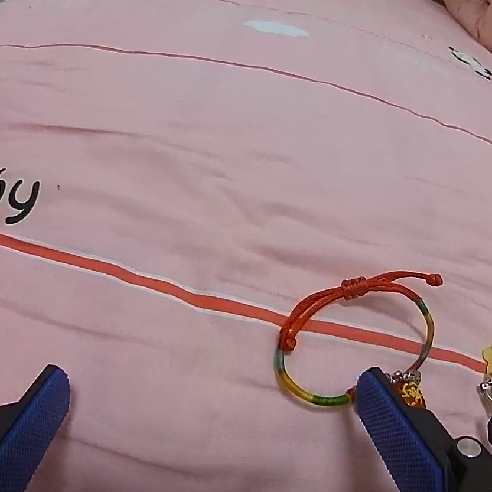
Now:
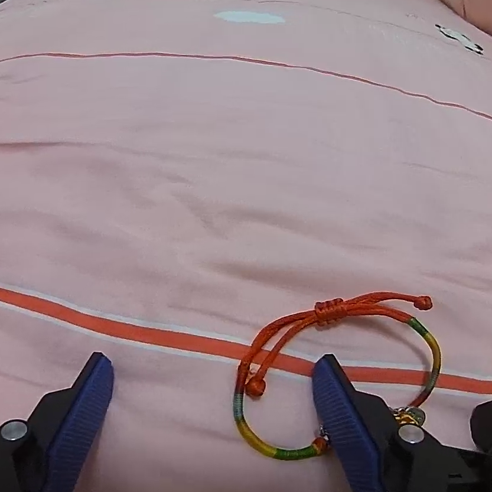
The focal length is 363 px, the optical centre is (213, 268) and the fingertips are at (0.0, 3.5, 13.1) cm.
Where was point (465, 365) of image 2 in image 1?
[451, 342]
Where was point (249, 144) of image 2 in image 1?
[279, 149]
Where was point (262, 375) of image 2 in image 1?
[294, 335]
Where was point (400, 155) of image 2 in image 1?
[404, 169]
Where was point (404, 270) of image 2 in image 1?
[401, 264]
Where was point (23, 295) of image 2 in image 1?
[88, 260]
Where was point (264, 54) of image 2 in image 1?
[291, 66]
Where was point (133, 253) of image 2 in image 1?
[186, 232]
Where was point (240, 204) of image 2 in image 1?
[273, 200]
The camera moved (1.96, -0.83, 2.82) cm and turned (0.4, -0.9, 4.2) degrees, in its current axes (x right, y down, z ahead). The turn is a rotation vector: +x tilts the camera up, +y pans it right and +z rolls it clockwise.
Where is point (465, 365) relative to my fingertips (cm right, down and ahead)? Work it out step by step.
Same point in image 1: (451, 342)
Lens distortion: too large to triangulate
Depth ≈ 11.1 cm
Right of the camera ≈ 9.6 cm
Down from the camera ≈ 3.7 cm
Offset = (right, down, depth) - fingertips = (9.6, 3.7, 11.1) - (0.0, 3.5, 13.1) = (9.6, 0.2, -2.0) cm
Between the fingers? no
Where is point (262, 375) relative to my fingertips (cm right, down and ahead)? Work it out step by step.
Same point in image 1: (294, 335)
Lens distortion: small
Corrected for the turn = (294, 335) rotated by (-0.4, 0.9, -4.2) degrees = (305, 332)
Shift in x = 305 - 262 = 43 px
Pixels from centre = 305 - 213 = 92 px
Depth = (focal length * move right - pixels from centre * move ahead) / shift = (363 * 1.96 - 92 * 2.82) / 43 = (711.48 - 259.44) / 43 = 452.04 / 43 = 10.5 cm
Right of the camera = (x - centre x) * depth / focal length = (262 - 213) * 10.5 / 363 = 1.4 cm
Down from the camera = (y - centre y) * depth / focal length = (375 - 268) * 10.5 / 363 = 3.1 cm
Offset = (right, down, depth) - fingertips = (1.4, 3.1, 10.5) - (0.0, 3.5, 13.1) = (1.4, -0.4, -2.6) cm
Between the fingers? yes
